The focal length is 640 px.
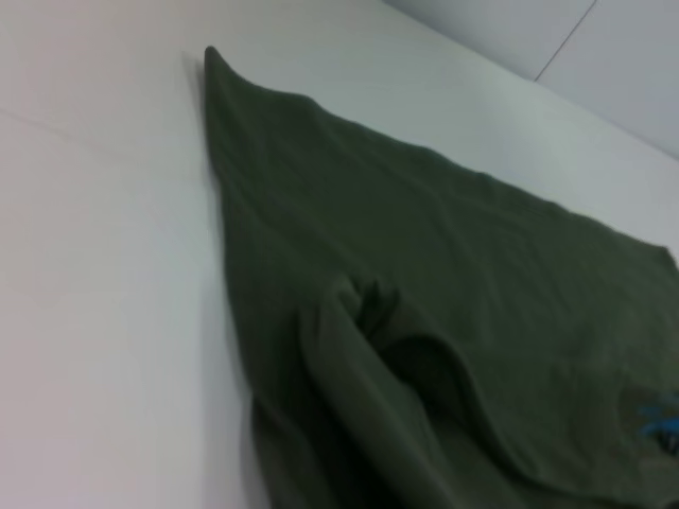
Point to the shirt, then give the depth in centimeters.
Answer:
[446, 276], 41.4 centimeters

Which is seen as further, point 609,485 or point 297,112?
point 297,112

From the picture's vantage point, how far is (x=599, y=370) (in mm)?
425

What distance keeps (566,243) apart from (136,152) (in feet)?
1.223

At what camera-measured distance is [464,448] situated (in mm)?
304

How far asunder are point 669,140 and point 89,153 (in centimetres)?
101.8

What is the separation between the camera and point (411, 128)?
0.577m

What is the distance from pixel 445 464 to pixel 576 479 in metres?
0.086

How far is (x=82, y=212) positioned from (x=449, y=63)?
24.23 inches

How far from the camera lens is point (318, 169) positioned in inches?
17.00

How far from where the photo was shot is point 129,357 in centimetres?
24.7

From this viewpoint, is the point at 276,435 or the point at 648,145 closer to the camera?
the point at 276,435

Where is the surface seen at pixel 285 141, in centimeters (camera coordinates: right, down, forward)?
(-3.1, -7.9, 43.5)

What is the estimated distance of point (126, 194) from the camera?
12.45 inches

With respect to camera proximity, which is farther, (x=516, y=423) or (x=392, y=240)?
(x=392, y=240)

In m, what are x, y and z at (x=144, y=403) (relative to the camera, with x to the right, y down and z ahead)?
(-0.068, 0.053, 0.236)

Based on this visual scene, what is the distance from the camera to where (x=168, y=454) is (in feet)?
0.741

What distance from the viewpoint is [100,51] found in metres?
0.404
